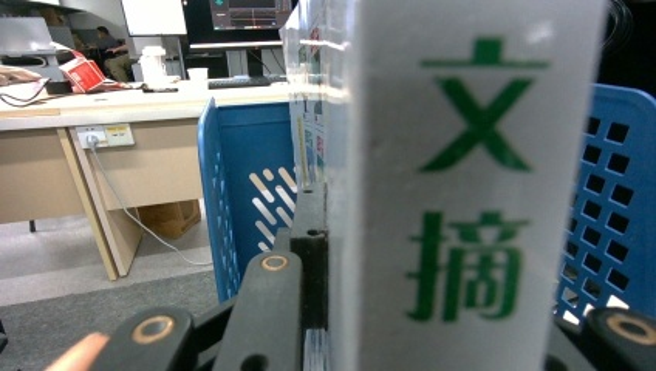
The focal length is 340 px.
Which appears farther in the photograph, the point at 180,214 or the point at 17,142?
the point at 180,214

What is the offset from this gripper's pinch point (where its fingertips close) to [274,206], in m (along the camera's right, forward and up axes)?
(-0.049, 0.136, -0.009)

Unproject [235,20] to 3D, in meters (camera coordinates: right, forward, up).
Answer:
(-0.411, 1.520, 0.751)

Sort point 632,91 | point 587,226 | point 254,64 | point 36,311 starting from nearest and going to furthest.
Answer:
point 632,91 < point 587,226 < point 36,311 < point 254,64

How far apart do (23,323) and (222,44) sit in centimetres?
136.2

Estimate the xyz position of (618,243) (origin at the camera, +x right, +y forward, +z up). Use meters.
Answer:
(0.193, 0.219, -0.039)

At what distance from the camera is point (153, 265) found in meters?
1.521

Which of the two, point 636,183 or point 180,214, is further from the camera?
point 180,214

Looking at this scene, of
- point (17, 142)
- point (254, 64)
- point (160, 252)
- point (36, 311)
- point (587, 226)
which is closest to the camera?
point (587, 226)

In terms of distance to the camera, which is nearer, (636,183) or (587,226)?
(636,183)

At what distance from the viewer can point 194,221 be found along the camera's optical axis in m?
1.831

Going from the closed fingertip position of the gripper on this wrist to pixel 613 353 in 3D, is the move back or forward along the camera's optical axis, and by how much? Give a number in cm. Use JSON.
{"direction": "back", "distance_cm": 5.7}

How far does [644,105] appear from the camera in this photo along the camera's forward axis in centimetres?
19.4

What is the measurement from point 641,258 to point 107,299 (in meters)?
1.607

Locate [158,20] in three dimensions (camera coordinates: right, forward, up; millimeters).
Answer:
(-1739, 3449, 1709)

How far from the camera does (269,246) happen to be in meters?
0.261

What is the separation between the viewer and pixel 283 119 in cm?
22.2

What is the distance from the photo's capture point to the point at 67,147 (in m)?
1.168

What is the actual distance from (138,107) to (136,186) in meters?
0.314

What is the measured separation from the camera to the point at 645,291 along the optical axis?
206 millimetres

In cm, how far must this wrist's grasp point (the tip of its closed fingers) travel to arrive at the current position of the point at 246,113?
13.1

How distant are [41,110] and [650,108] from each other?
4.912 feet

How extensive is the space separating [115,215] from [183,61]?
265.2 cm

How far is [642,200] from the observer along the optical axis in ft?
0.660

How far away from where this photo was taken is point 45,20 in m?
4.067

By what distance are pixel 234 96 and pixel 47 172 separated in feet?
2.373

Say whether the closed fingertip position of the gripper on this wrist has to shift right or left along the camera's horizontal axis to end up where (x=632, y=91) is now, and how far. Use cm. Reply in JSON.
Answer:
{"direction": "right", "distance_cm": 17.2}
